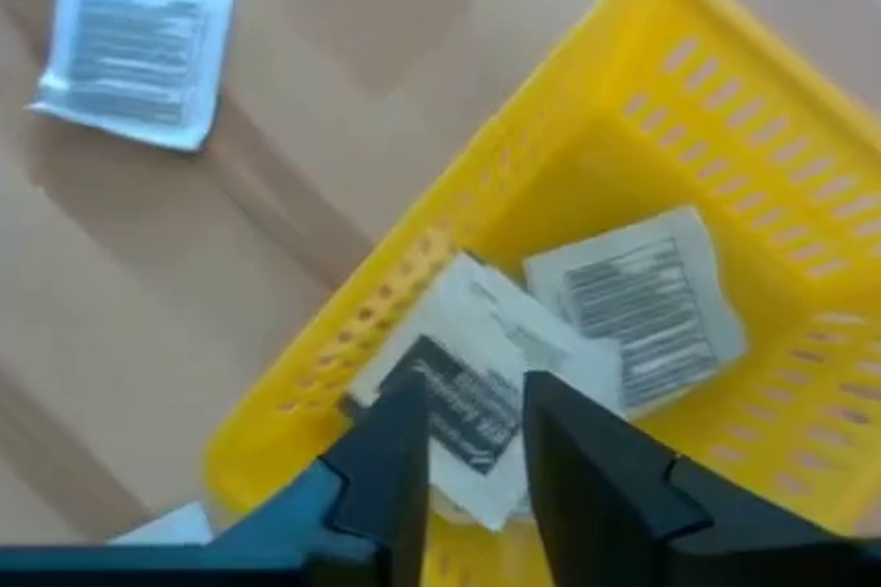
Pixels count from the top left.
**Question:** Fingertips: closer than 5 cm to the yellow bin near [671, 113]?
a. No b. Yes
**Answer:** a.

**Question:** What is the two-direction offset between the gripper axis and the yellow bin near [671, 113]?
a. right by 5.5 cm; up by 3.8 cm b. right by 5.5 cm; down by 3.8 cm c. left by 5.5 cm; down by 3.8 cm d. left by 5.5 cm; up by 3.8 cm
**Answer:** a.

